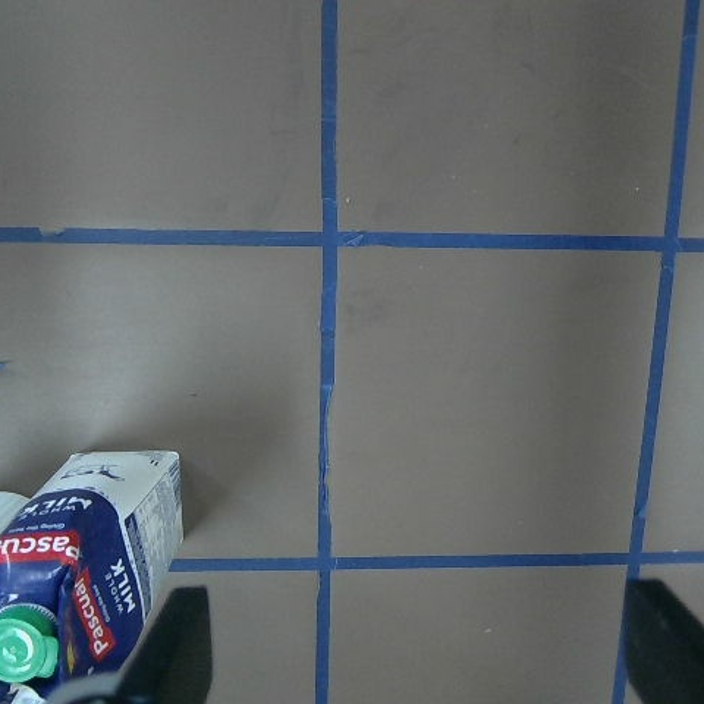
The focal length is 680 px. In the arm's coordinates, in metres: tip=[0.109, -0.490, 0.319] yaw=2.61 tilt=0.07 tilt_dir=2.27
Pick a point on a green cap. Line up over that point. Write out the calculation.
Green cap: pixel (18, 644)
Spot straight below the gripper: (350, 374)
Gap right in the picture: about -0.154 m
Gap up in the picture: about -0.082 m
Picture right, in the arm's axes = (cos(yaw), sin(yaw)) = (cos(2.61), sin(2.61)) = (-0.862, 0.507)
Picture up, in the arm's axes = (-sin(yaw), cos(yaw)) = (-0.507, -0.862)
Move = gap right * picture right + gap up * picture up = -0.154 * (-0.862, 0.507) + (-0.082) * (-0.507, -0.862) = (0.174, -0.007) m
New position = tip + move = (0.109, -0.490) + (0.174, -0.007) = (0.283, -0.497) m
Length of the move = sqrt(0.174^2 + (-0.007)^2) = 0.174 m
Lined up before the move (within 0.02 m)? 0.174 >= 0.02, so no
